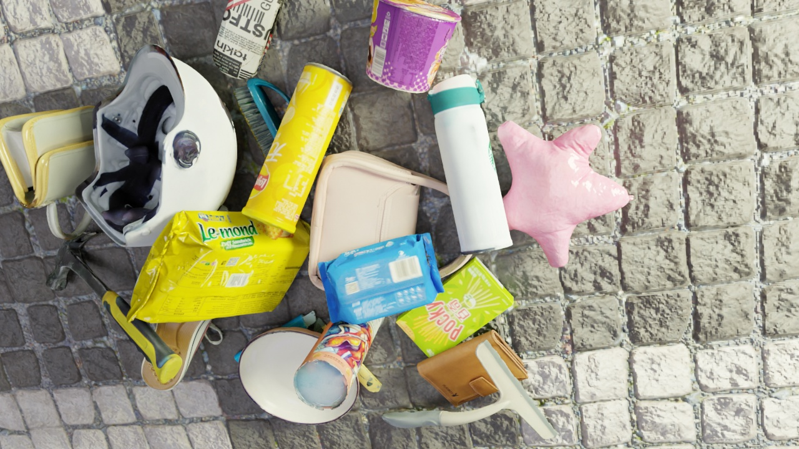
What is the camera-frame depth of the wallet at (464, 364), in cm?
84.6
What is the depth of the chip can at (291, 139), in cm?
74.2
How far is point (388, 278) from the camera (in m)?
0.728
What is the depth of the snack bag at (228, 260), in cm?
77.7
